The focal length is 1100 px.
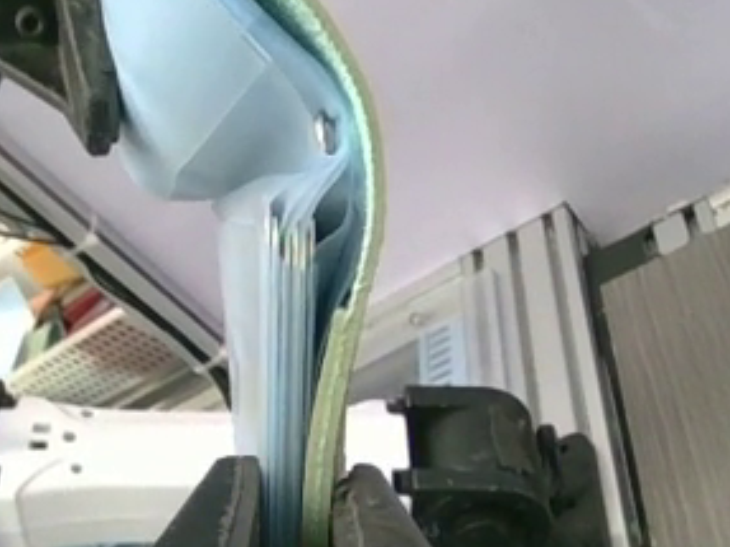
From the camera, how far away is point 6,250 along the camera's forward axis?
1254 millimetres

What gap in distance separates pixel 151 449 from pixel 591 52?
402 millimetres

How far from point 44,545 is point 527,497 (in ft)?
0.72

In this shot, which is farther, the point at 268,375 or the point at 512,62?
the point at 512,62

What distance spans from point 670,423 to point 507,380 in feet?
0.43

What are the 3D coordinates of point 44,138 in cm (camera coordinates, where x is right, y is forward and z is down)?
(-22.4, 76.5, -9.3)

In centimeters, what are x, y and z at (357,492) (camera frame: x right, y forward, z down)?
(-0.1, 12.5, 2.5)

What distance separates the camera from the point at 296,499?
0.14 meters

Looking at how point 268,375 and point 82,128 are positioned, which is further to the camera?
point 82,128

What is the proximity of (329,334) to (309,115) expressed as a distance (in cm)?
2.6

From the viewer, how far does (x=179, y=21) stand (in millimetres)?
135

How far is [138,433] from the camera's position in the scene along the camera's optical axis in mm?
504

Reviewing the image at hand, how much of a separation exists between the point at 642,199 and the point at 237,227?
704 mm

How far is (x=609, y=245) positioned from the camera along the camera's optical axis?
31.25 inches

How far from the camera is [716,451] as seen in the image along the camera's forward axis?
59.2cm

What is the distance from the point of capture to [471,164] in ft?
2.59

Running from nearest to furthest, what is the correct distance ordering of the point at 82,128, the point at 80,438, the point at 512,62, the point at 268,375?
1. the point at 268,375
2. the point at 82,128
3. the point at 80,438
4. the point at 512,62

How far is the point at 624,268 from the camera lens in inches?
29.54

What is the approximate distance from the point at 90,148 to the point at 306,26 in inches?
3.38

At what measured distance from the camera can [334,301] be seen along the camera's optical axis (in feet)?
0.44

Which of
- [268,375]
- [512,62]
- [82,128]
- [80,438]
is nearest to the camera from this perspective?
[268,375]

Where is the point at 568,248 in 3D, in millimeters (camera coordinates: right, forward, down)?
(141, 776, -16)

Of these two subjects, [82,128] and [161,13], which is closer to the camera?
[161,13]
